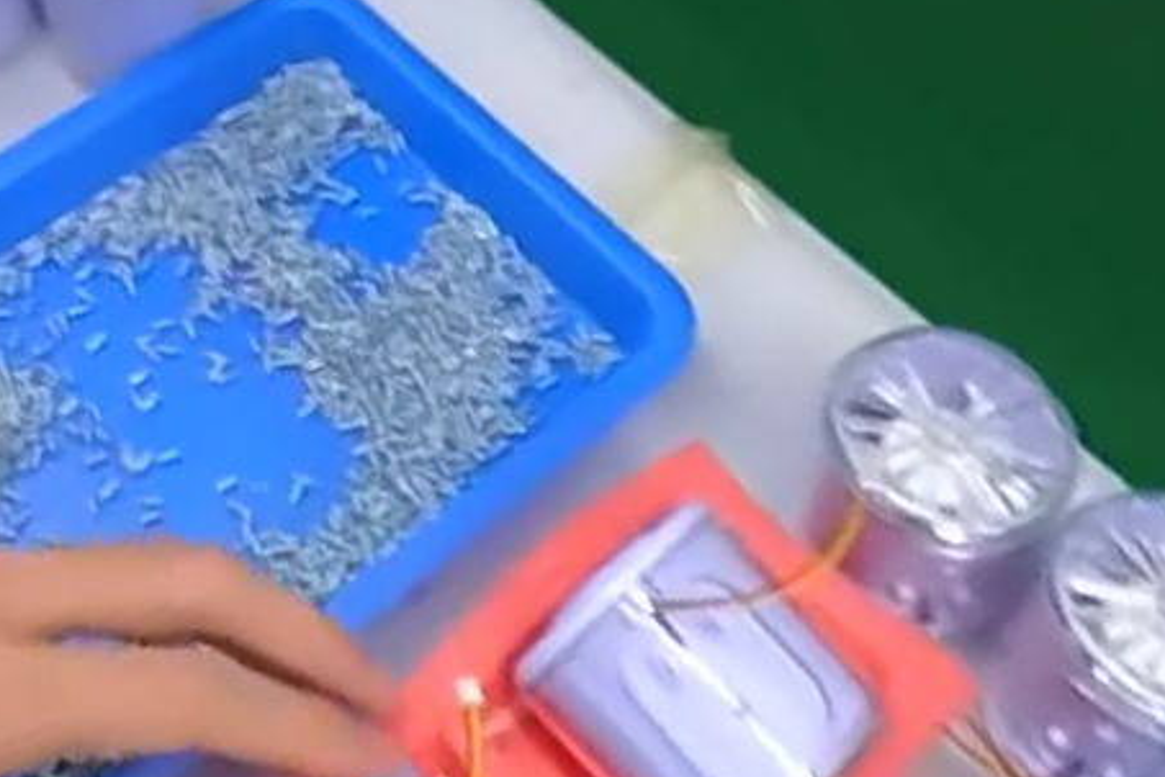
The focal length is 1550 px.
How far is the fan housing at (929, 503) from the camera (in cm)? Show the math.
Endpoints: (949, 327), (949, 641)
Real size ≈ 7.6 cm
Size in pixels = 641 − 327 = 314 px
Distance from the camera = focal length × real size / size in pixels = 1550 × 7.6 / 314 = 37.5 cm
